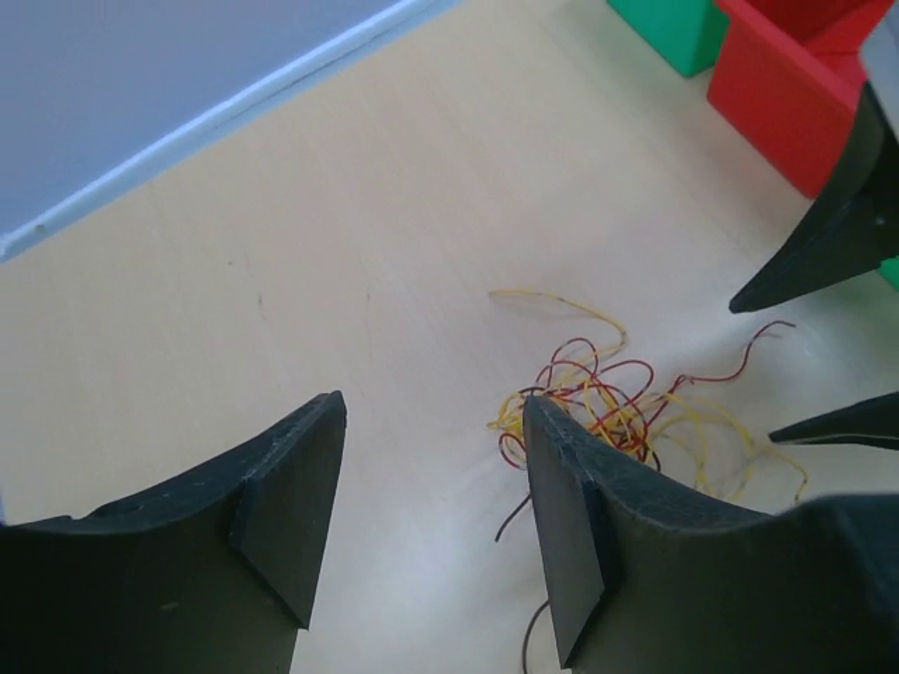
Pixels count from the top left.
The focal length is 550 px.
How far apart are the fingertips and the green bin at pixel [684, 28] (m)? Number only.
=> 0.334
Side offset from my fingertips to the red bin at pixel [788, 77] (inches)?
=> 7.4 right
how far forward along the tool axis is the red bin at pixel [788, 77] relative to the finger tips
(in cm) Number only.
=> 21.4
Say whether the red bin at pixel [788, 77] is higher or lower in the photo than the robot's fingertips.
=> higher
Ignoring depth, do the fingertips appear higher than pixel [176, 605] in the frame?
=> yes
